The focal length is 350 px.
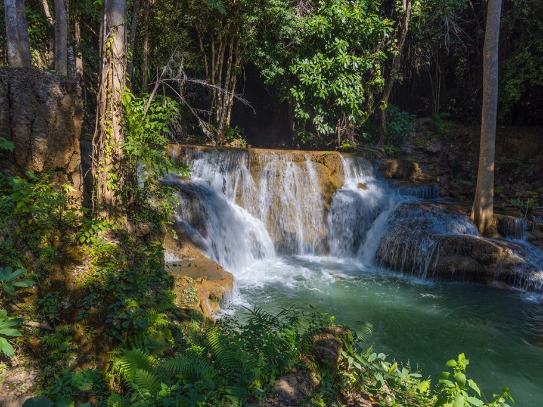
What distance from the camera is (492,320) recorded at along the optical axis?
20.4 ft

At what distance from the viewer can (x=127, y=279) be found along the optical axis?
3.86 metres

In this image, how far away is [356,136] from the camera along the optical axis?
14.8m

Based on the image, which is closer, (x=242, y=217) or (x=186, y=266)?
(x=186, y=266)

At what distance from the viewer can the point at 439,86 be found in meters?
16.3

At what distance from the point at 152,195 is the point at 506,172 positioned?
1237 cm

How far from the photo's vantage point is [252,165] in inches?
405

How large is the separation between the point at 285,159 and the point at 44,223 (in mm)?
7319

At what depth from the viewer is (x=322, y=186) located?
10719 millimetres

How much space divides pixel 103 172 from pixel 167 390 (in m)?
3.10

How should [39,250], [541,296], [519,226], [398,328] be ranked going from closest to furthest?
[39,250] < [398,328] < [541,296] < [519,226]

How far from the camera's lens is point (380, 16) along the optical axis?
584 inches

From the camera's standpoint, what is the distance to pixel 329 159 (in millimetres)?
11085

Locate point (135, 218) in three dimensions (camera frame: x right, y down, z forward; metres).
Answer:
(-1.89, 0.21, 4.93)

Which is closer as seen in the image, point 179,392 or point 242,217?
point 179,392

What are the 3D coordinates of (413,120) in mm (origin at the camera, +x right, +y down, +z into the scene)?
(6370, -3700, 15483)

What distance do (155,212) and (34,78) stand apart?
2.27m

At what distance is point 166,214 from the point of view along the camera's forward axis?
5.12 metres

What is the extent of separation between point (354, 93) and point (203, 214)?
24.7ft

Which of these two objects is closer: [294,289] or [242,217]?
[294,289]

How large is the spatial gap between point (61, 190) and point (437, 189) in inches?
410

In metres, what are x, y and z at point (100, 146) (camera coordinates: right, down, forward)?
(-2.22, -0.74, 4.65)

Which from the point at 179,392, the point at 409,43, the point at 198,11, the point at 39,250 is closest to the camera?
the point at 179,392
